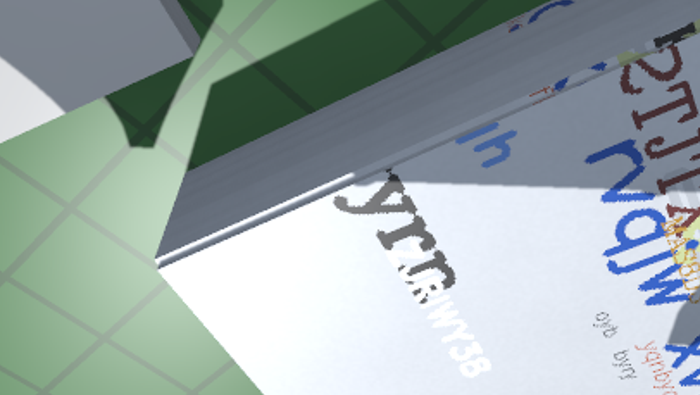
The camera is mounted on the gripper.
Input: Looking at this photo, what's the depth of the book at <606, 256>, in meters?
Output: It's about 0.103 meters away.
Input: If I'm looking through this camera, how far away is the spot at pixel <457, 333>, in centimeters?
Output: Approximately 11.1 centimeters.
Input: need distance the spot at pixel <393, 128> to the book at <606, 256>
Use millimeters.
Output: ~31 millimeters
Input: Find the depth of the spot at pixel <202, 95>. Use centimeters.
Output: Depth: 11.7 centimeters.
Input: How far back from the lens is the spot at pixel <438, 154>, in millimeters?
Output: I'd say 96 millimeters.
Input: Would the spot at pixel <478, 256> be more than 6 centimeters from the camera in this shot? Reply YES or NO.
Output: YES
